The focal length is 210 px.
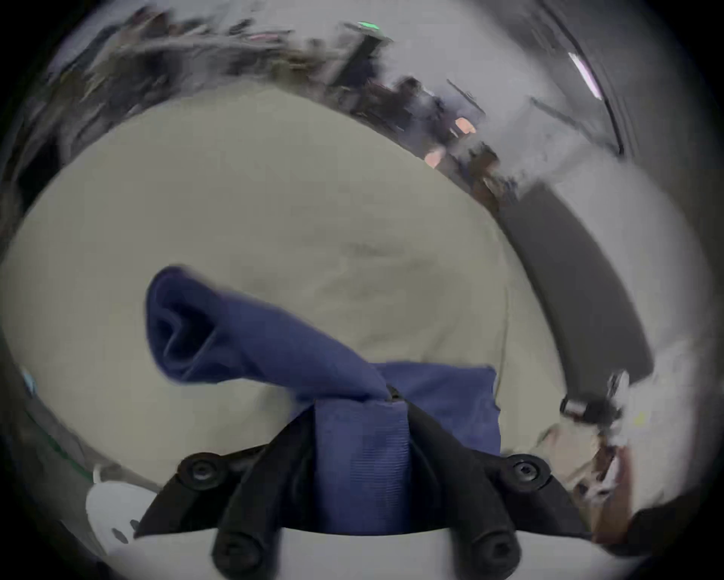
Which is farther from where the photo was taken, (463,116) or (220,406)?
(463,116)

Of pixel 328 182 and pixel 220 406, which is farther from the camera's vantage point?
pixel 328 182

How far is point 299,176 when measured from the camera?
37.0 cm

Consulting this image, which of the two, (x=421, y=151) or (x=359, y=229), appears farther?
(x=421, y=151)

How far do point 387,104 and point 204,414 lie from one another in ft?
14.58

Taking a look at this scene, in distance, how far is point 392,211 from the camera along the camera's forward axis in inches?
17.70

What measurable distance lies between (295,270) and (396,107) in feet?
14.16

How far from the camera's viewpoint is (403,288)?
1.092 ft

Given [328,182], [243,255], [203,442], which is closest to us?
[203,442]

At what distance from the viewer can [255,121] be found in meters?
0.46

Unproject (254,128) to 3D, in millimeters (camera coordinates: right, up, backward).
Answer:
(-291, 437, -423)

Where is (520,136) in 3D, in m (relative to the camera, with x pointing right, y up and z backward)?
(5.425, 5.283, -4.738)

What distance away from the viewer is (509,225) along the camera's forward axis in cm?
129.5

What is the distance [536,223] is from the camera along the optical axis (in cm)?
108.4

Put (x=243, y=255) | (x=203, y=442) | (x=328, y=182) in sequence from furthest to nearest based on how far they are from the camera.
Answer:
1. (x=328, y=182)
2. (x=243, y=255)
3. (x=203, y=442)

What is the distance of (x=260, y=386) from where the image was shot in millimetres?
172

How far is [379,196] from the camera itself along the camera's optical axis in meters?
0.47

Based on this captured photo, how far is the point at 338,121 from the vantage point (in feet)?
2.52

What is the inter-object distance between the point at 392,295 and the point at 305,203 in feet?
0.68

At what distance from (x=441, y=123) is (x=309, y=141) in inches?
286.00

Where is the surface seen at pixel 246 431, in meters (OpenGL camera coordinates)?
(-0.101, -0.122, -0.143)

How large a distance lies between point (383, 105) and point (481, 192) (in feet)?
9.48

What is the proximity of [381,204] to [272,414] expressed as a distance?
429mm
